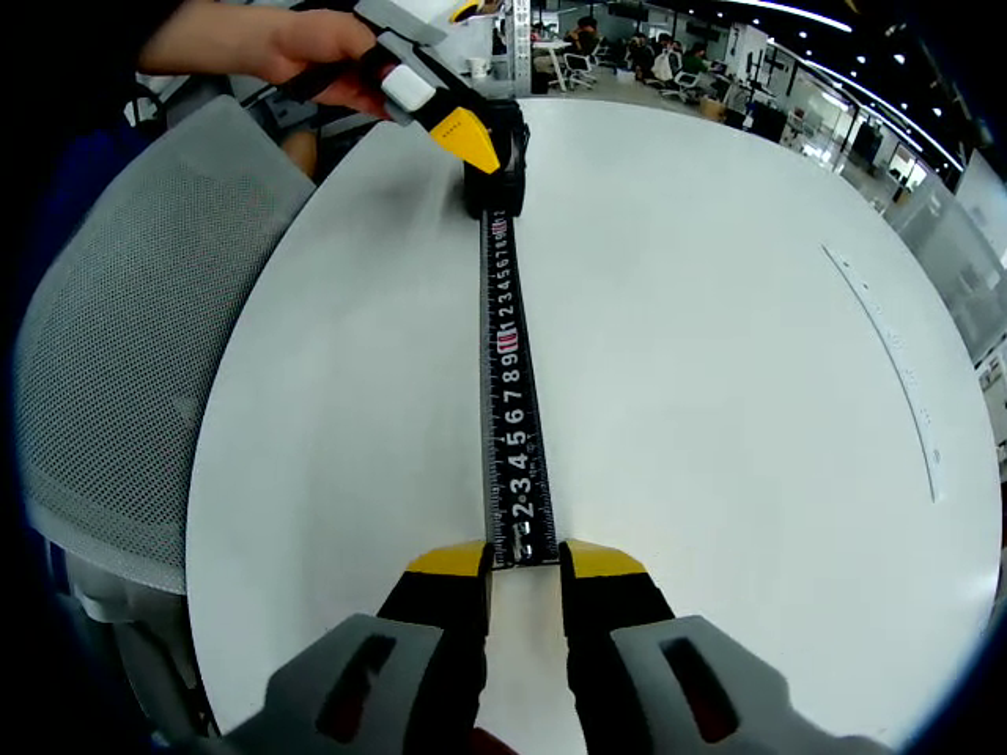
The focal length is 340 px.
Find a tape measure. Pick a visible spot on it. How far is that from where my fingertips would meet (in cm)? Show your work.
Where the fingertips would meet: pixel (525, 539), depth ~ 12.5 cm
Tape measure: pixel (520, 504), depth ~ 11.8 cm
Ahead = object depth - fingertip depth = 11.8 - 12.5 = -0.7 cm
Right of the fingertips ~ -0.2 cm
Down from the fingertips ~ -1.9 cm
Straight-line distance = sqrt(ahead**2 + right**2 + down**2) = sqrt((-0.7)**2 + (-0.2)**2 + (-1.9)**2) = 2.0 cm
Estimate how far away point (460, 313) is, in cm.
18.6
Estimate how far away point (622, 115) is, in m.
0.38
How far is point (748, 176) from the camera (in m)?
0.29
